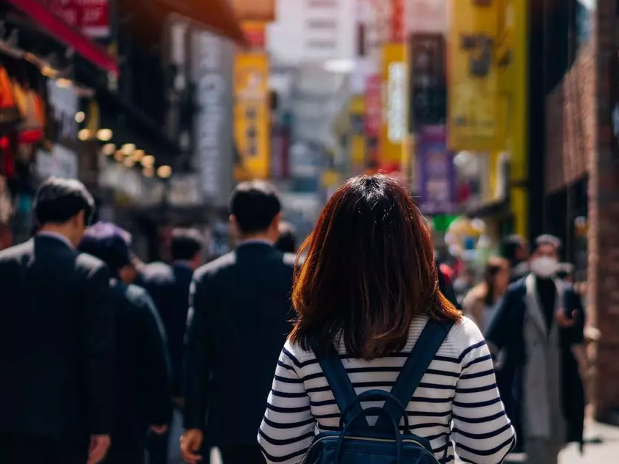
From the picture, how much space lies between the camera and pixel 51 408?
201 inches

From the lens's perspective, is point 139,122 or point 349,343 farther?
point 139,122

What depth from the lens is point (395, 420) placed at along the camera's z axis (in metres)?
2.90

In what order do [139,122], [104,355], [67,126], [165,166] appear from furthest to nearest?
1. [165,166]
2. [139,122]
3. [67,126]
4. [104,355]

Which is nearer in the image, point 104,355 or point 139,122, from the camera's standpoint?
point 104,355

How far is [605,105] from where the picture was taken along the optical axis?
1330 centimetres

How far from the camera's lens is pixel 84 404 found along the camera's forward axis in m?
5.20

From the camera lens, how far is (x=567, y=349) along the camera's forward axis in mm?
8391

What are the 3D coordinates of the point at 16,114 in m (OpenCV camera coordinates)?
(-2.31, -0.92, 9.12)

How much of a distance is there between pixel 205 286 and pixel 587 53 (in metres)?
11.0

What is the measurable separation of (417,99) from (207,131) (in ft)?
23.6

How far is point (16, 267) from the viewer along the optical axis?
207 inches

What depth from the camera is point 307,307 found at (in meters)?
3.11

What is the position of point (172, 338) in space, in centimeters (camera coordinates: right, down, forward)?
(-103, 81, 865)

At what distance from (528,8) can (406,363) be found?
63.8 feet

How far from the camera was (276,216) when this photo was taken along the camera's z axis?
5454 mm

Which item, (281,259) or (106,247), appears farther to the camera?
(106,247)

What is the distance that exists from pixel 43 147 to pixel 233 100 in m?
28.2

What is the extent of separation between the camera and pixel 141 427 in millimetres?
6044

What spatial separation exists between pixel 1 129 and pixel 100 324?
449 cm

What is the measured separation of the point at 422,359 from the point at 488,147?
21.4m

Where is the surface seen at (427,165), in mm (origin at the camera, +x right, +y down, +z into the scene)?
(3734, -2101, 35821)

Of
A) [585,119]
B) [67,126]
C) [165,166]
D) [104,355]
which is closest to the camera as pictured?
[104,355]
